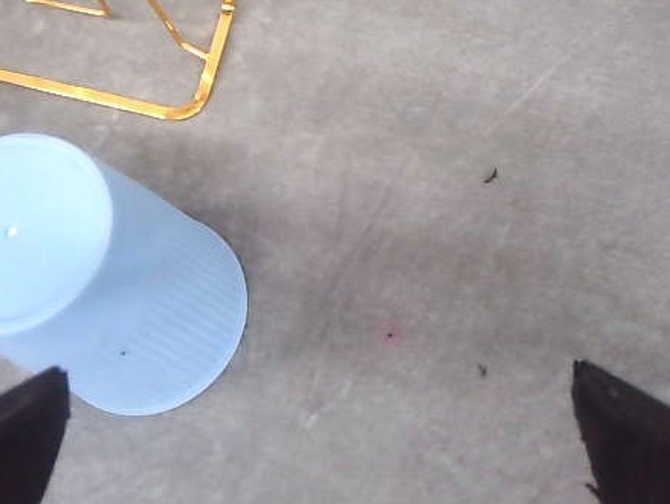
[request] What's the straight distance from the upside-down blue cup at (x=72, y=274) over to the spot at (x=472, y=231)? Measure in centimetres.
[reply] 16.5
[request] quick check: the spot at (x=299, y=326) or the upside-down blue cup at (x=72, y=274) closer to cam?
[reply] upside-down blue cup at (x=72, y=274)
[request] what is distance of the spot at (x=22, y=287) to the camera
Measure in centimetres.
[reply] 17.7
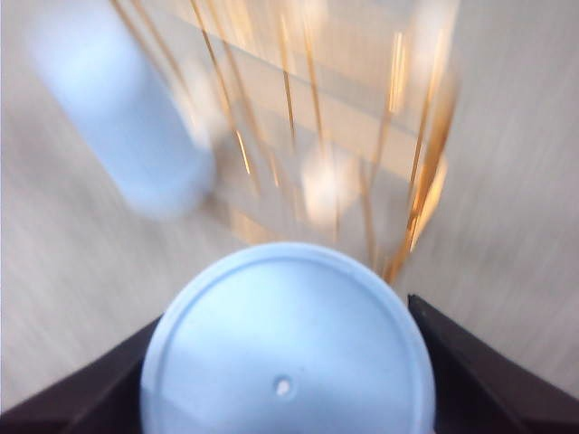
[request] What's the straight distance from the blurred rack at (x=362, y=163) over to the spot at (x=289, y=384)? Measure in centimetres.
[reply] 31.2
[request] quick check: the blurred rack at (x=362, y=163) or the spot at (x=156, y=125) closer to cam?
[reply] spot at (x=156, y=125)
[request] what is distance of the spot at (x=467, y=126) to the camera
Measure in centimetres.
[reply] 37.4
